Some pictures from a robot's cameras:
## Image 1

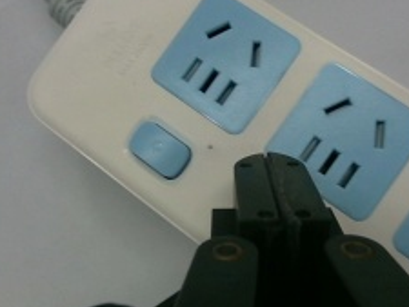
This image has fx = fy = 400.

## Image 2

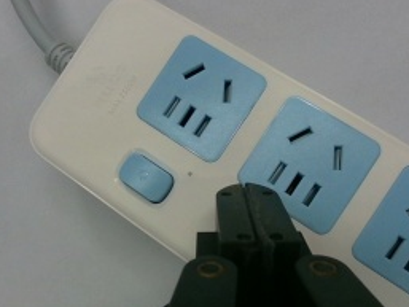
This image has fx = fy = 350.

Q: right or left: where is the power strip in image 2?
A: left
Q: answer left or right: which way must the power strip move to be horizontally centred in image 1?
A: left
